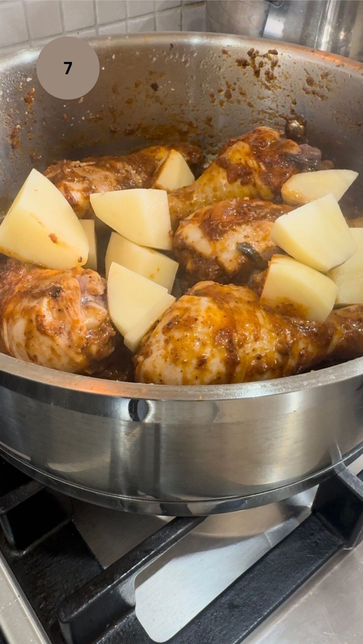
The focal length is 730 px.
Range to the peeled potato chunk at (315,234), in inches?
around 16.6 in
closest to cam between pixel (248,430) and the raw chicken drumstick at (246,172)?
pixel (248,430)
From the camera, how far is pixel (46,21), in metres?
around 0.551 m
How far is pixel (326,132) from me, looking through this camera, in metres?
around 0.525 m
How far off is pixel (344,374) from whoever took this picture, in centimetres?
around 31.0 cm
